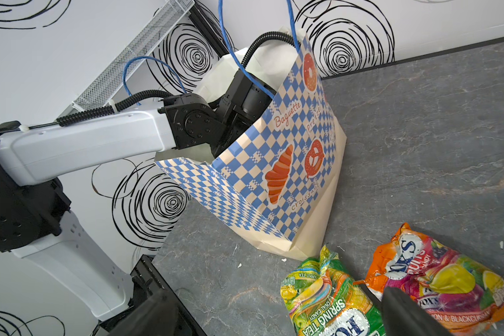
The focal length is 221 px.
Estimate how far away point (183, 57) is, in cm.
78.3
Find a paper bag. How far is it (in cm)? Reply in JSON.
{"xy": [276, 182], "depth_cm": 27.3}
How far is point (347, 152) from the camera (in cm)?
49.1
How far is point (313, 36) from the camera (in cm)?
66.6
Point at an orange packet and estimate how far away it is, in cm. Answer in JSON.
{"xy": [447, 284], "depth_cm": 24.2}
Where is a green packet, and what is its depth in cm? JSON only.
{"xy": [330, 315], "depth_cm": 30.9}
